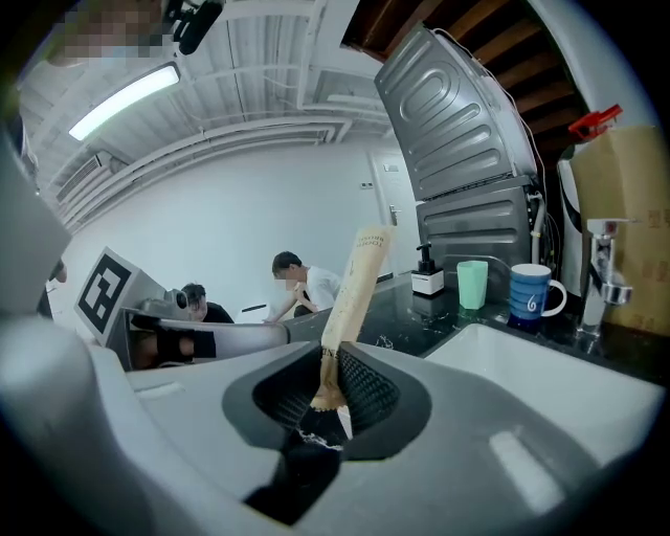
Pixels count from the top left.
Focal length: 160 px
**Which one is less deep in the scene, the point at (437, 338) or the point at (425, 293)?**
The point at (437, 338), I think.

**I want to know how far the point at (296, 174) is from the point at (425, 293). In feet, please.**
My estimate is 6.8 feet.

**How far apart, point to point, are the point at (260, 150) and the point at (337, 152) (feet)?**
Straight line: 3.5 feet.

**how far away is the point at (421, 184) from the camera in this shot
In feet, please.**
Its depth is about 2.1 feet.

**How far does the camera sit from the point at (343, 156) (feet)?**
I'd say 6.6 feet.

